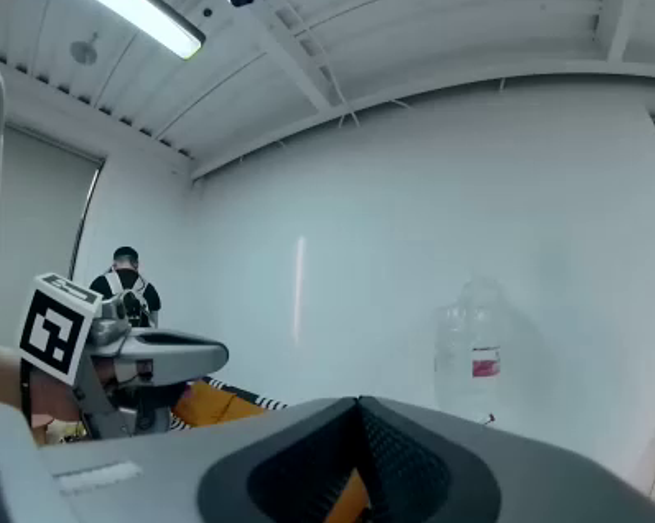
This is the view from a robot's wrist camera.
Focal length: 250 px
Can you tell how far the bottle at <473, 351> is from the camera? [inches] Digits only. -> 27.6
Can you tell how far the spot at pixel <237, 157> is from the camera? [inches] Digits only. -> 86.9
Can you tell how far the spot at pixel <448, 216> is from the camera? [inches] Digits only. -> 48.0
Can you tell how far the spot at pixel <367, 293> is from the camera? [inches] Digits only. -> 53.8
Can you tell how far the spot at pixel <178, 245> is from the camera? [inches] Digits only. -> 94.8
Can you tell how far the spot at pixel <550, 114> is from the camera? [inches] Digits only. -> 38.9
